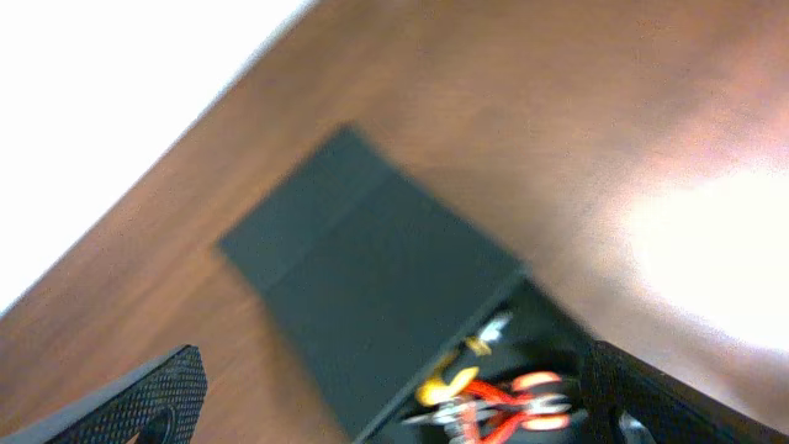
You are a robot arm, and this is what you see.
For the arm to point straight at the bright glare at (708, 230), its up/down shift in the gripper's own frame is 10.9 centimeters down.
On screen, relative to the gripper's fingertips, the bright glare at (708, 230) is higher.
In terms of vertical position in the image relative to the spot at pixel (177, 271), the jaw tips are further down.
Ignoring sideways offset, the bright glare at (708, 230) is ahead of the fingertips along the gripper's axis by 28.4 centimeters.
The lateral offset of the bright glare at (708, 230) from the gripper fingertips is 31.4 centimeters right.
